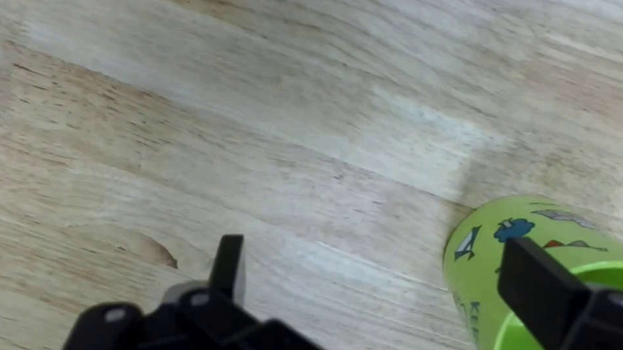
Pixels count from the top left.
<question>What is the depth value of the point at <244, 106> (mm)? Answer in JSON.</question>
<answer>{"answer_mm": 274}</answer>
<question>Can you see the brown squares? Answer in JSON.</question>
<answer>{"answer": false}</answer>
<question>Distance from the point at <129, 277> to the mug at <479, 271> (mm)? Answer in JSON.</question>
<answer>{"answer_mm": 213}</answer>
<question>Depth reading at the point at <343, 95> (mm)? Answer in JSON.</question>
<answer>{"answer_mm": 271}</answer>
